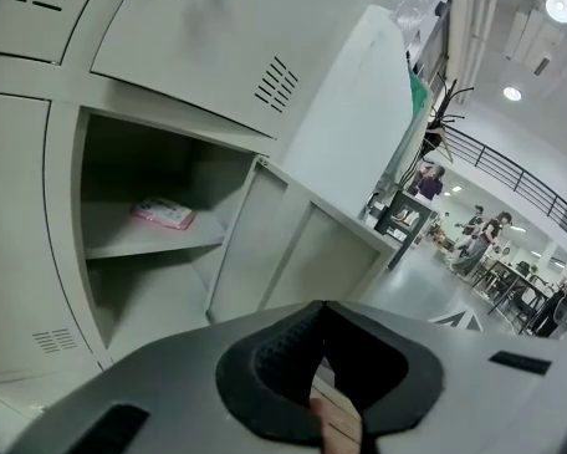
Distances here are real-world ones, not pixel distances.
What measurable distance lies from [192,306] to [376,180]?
73.1 cm

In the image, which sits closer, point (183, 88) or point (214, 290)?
point (183, 88)

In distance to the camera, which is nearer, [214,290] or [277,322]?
[277,322]

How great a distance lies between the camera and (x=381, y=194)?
1056 mm

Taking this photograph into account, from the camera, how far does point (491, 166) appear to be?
2.495 metres

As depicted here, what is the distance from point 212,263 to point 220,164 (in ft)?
0.853

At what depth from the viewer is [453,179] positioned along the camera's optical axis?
3.128 meters

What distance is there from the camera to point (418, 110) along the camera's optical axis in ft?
2.457

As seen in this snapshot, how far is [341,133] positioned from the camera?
35.3cm

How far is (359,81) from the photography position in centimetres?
27.2

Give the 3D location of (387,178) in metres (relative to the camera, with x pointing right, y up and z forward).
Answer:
(0.595, 0.279, 0.945)

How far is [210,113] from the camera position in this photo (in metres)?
0.203

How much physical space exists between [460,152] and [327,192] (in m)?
4.990

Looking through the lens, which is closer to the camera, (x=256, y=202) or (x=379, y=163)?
(x=256, y=202)

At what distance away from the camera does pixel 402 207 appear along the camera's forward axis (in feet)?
5.550

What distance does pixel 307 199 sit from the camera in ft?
0.764

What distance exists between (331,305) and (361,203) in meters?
0.652

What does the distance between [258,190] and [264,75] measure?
0.172 metres

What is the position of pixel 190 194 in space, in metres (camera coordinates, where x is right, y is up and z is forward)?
(-0.263, 0.086, 0.514)

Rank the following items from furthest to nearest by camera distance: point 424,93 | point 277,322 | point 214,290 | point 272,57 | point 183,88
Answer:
point 424,93, point 214,290, point 272,57, point 183,88, point 277,322

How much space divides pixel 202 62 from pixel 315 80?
19.4 cm

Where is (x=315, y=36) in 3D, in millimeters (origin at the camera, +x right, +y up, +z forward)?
(32, 278, 192)

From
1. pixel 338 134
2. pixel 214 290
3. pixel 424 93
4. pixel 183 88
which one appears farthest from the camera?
pixel 424 93
